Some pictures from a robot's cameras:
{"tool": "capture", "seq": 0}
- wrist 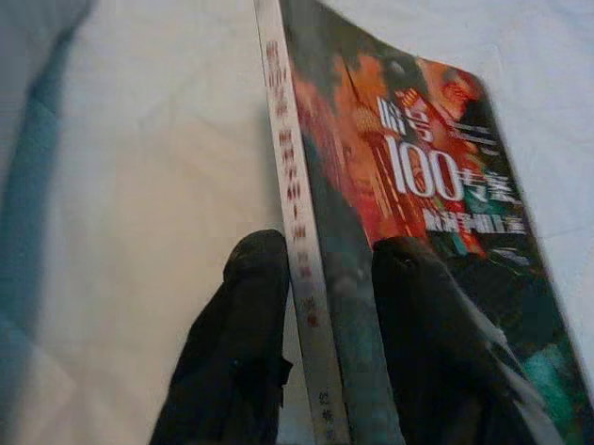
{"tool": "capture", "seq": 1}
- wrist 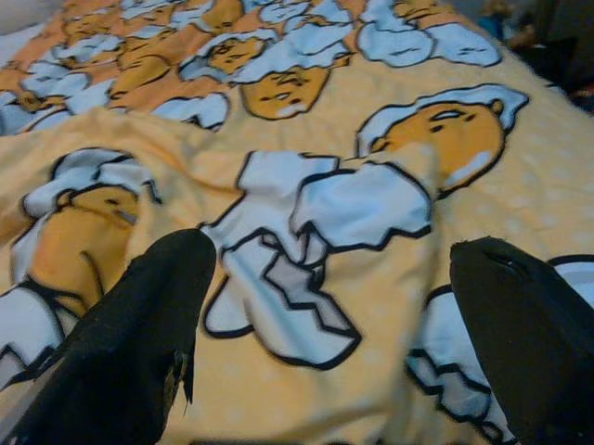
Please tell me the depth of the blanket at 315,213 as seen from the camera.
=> approx. 31.1 cm
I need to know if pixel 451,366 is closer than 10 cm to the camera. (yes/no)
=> no
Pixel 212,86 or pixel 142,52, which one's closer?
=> pixel 212,86
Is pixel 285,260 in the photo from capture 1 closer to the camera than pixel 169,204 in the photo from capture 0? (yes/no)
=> no
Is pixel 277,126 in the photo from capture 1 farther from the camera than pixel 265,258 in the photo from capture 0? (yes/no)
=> yes
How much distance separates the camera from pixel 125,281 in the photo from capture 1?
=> approx. 7.2 cm
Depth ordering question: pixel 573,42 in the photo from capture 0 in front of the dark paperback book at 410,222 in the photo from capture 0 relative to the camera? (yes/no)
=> no
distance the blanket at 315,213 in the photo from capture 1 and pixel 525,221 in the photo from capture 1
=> approx. 16.8 cm
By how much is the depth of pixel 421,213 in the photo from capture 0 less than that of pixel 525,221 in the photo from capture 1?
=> 14.4 cm
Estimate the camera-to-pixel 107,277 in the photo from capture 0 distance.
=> approx. 18.9 cm
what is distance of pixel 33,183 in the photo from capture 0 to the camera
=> approx. 20.3 cm
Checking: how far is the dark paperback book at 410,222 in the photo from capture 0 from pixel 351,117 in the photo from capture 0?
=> approx. 4.7 cm
